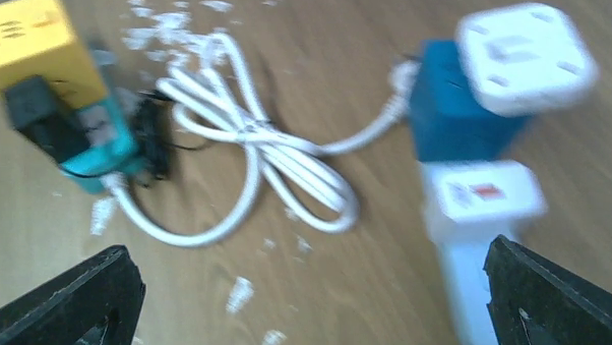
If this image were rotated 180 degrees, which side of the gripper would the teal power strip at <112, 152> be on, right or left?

right

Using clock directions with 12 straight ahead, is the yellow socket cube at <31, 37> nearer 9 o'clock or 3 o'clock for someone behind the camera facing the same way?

9 o'clock

